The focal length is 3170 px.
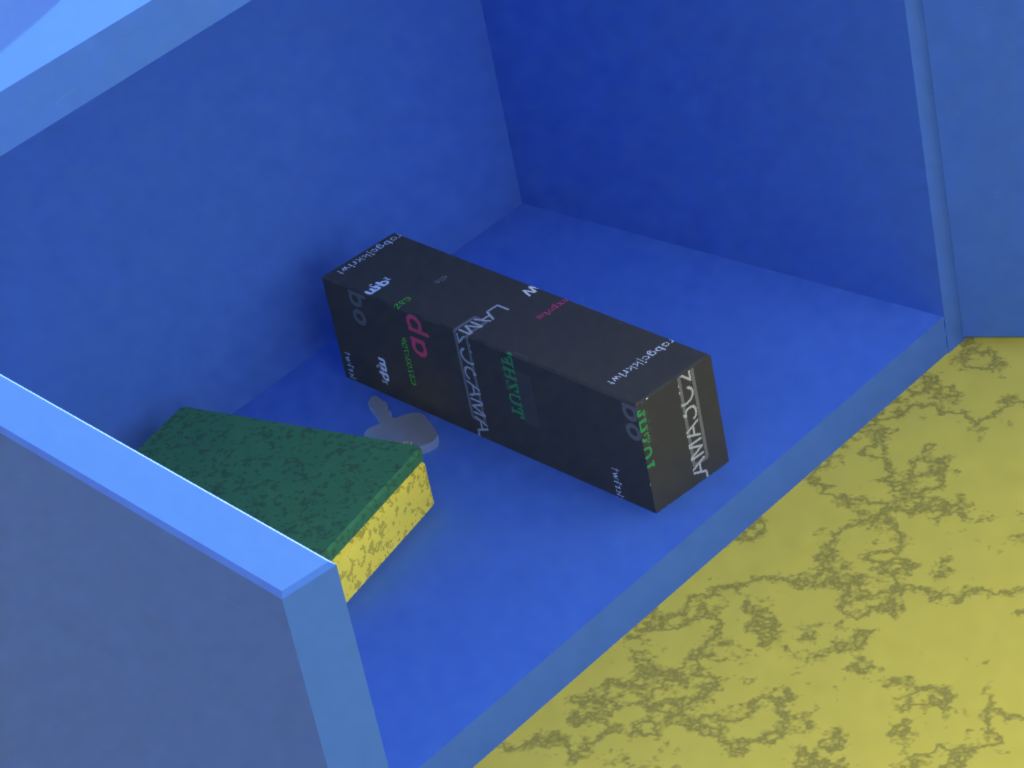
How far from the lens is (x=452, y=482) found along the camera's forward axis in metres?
1.192

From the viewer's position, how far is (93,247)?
1185mm

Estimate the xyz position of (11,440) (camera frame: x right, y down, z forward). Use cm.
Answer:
(-11.0, 1.2, 69.9)

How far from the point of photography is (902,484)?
3.831 ft

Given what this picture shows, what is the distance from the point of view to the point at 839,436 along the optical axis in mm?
1194

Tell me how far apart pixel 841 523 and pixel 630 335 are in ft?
0.338

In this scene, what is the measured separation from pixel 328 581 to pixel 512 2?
696mm

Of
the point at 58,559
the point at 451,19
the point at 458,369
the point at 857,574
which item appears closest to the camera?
the point at 58,559

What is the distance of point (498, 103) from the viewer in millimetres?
1338

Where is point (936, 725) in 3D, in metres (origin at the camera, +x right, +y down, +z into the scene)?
(0.140, 0.113, 1.048)

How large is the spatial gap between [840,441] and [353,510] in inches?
7.50

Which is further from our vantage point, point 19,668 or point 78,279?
point 78,279

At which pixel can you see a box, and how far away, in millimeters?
(529, 370), 1165 millimeters

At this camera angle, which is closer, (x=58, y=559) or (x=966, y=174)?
(x=58, y=559)

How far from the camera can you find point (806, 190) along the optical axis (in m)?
1.243

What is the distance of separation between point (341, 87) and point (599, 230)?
0.136 meters

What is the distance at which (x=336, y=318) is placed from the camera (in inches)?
49.27

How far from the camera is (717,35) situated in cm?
123.1
